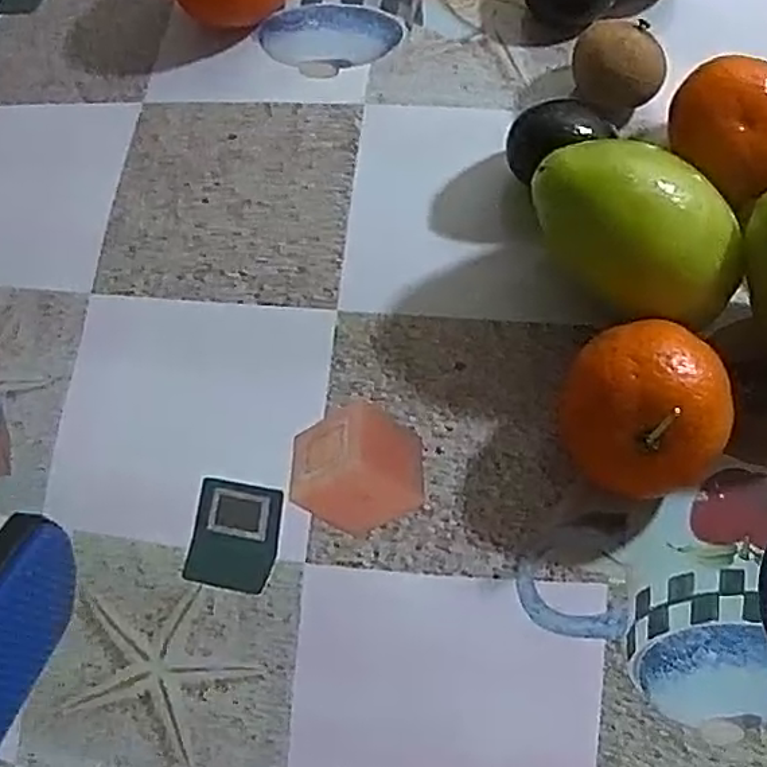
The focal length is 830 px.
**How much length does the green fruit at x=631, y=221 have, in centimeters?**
4.9

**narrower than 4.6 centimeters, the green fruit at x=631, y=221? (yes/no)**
Yes.

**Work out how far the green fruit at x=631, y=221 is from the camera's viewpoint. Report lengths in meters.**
0.167

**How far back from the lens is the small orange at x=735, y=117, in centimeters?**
18.6

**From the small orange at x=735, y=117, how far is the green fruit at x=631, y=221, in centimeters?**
4.6

